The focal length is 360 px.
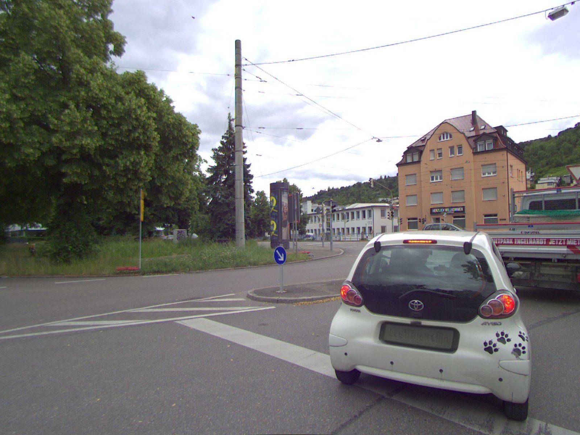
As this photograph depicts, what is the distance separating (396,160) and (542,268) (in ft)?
174

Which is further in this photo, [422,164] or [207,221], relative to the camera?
[422,164]

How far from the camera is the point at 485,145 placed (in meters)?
49.3

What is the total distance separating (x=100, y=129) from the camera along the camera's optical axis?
16.2 metres

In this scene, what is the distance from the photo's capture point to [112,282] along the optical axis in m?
10.9

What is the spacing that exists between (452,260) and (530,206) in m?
7.88

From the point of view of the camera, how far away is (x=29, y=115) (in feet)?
48.1

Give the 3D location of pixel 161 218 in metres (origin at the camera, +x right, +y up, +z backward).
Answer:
(-12.85, -0.05, -35.80)

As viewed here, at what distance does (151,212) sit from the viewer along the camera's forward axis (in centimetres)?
3443

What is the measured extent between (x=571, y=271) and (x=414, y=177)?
5158cm

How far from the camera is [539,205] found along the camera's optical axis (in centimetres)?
891

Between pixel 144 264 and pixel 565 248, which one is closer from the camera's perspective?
pixel 565 248

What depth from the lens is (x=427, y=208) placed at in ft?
176

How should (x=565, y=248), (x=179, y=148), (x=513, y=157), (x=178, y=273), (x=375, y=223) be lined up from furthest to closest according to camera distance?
(x=375, y=223), (x=513, y=157), (x=179, y=148), (x=178, y=273), (x=565, y=248)

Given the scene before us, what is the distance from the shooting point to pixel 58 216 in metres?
16.7

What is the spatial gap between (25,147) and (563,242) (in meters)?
16.9

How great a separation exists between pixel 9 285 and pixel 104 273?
4.05 metres

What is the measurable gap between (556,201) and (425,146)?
160 feet

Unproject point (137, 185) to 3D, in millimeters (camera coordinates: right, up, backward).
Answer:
(-7607, 1511, -17964)

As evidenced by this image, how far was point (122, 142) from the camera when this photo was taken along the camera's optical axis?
17342mm

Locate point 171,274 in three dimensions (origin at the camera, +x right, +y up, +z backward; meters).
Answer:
(-4.42, -2.03, -13.36)

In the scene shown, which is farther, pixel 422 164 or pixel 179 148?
pixel 422 164

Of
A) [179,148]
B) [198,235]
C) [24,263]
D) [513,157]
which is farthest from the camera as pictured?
[513,157]
